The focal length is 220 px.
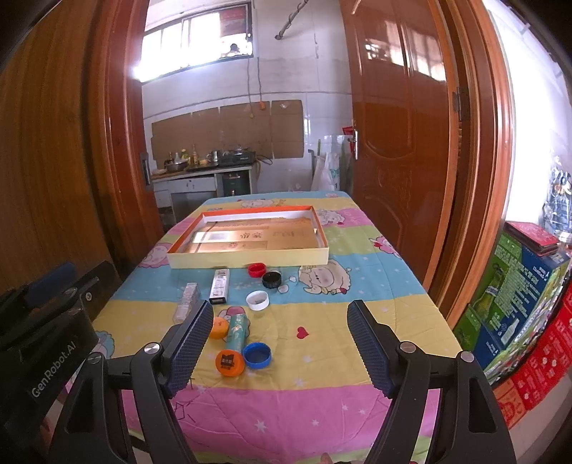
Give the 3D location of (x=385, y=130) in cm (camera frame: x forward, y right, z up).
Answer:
(78.0, 44.6, 49.1)

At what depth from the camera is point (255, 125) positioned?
212.5 cm

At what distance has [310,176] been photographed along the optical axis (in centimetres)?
233.1

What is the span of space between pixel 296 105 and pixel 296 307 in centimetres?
234.2

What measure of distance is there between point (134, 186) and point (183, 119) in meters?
2.227

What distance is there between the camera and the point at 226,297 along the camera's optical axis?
0.306 metres

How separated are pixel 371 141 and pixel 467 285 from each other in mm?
797

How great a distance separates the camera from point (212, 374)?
198 millimetres

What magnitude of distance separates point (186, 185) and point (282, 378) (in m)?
2.047

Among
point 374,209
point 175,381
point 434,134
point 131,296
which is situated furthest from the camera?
point 374,209

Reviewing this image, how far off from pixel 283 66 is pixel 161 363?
2.626 meters

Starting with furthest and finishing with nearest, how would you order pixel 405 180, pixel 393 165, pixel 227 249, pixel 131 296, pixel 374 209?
1. pixel 374 209
2. pixel 393 165
3. pixel 405 180
4. pixel 227 249
5. pixel 131 296

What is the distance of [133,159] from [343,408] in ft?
1.890

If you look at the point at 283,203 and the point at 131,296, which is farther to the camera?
the point at 283,203

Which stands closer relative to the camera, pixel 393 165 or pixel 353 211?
pixel 353 211

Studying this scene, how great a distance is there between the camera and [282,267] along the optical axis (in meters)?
0.380

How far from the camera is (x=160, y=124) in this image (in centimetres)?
205.0

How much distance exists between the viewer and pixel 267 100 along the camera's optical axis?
6.546ft

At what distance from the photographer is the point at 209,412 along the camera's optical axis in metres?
0.158

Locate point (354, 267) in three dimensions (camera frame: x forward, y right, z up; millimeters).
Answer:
(369, 126, -40)

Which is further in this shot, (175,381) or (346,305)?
(346,305)

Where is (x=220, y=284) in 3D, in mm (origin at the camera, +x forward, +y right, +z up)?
(328, -95, -62)

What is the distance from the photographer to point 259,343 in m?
0.226
